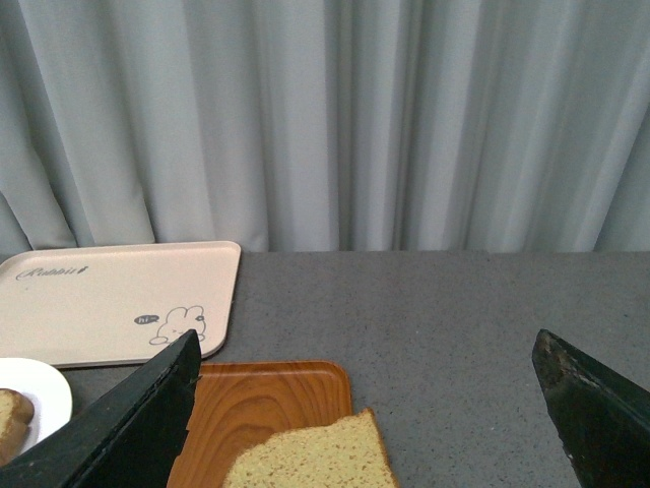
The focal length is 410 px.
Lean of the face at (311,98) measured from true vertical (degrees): 2
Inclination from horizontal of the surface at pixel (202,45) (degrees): 87
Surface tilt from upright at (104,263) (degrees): 87
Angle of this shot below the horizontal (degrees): 29
